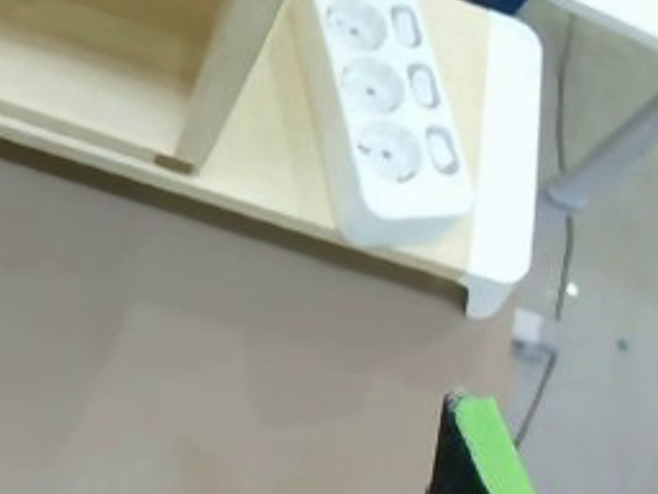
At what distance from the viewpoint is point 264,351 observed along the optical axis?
1.770 ft

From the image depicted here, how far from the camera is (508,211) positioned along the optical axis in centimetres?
57.5

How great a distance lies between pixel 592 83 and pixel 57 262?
1.71 meters

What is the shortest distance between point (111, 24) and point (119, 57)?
2.3 cm

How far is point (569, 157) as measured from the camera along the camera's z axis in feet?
6.29

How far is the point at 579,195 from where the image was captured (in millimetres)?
1231

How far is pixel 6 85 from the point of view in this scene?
0.47m

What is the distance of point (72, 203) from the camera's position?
531 millimetres

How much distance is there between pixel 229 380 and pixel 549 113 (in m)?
1.55

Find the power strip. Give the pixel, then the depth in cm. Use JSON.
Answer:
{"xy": [387, 101], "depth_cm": 52.4}

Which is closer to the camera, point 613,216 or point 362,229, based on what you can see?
point 362,229

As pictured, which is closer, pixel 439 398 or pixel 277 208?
pixel 277 208

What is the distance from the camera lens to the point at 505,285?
0.56 m

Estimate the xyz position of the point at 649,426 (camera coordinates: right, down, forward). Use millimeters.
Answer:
(638, 355, 1750)

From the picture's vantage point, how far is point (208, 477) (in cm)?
50.2

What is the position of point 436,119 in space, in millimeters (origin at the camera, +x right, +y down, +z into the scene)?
(63, -73, 532)

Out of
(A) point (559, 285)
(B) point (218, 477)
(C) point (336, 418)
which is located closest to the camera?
(B) point (218, 477)

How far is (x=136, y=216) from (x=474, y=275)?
0.20 m
